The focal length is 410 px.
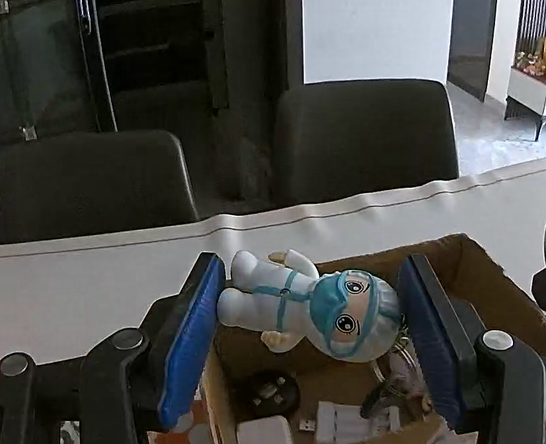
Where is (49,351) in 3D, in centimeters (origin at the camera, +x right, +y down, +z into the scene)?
(-27.2, 16.5, 42.5)

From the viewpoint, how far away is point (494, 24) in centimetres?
234.7

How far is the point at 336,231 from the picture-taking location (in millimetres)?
581

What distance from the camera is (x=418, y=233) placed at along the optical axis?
1.841 feet

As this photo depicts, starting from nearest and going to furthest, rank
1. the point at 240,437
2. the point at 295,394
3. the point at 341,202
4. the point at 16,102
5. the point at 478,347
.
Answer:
the point at 478,347
the point at 240,437
the point at 295,394
the point at 341,202
the point at 16,102

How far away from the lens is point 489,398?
0.063 m

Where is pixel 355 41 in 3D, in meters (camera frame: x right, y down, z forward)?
(0.287, -0.629, 1.304)

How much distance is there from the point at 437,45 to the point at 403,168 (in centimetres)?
88.3

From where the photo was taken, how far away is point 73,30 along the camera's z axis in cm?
118.5

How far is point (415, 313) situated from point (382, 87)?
0.746 m

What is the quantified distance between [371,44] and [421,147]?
716 millimetres

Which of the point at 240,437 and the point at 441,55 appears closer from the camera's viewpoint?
the point at 240,437

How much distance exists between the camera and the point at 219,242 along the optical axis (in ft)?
1.888

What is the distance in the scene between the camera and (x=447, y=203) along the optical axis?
611 millimetres

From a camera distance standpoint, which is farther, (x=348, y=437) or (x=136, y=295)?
(x=136, y=295)

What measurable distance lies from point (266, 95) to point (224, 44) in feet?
0.907

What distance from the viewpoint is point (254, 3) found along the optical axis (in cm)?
136.1

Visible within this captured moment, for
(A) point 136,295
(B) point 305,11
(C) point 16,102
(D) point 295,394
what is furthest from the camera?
(C) point 16,102

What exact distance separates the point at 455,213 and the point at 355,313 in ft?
1.804

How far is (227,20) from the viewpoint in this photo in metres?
1.389

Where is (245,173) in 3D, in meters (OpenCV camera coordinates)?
(-0.123, -0.216, 1.804)

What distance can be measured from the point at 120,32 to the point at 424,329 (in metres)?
3.312

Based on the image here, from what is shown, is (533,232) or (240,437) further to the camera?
(533,232)
